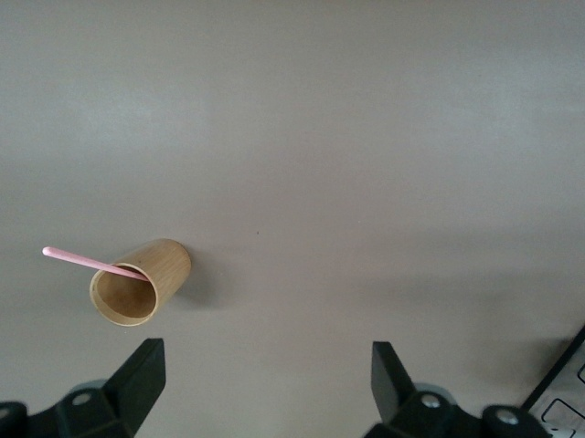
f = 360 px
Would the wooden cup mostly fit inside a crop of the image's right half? no
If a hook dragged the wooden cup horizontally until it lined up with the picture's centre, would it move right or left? right
